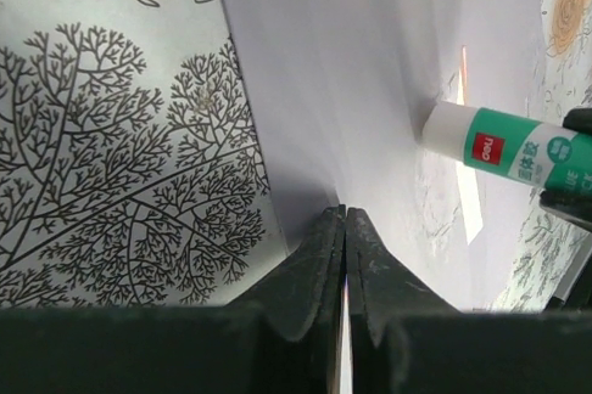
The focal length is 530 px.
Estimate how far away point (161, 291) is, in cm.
11.3
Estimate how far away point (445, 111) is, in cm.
17.2
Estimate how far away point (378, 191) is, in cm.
16.8
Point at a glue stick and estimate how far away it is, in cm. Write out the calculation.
Pixel: (537, 153)
Edge pixels: (549, 187), (564, 130)
Apparent size = sqrt((564 - 549)**2 + (187 - 130)**2) = 59 px
True size ~ 1.7 cm
Depth = focal length * true size / apparent size = 530 * 1.7 / 59 = 15.3 cm
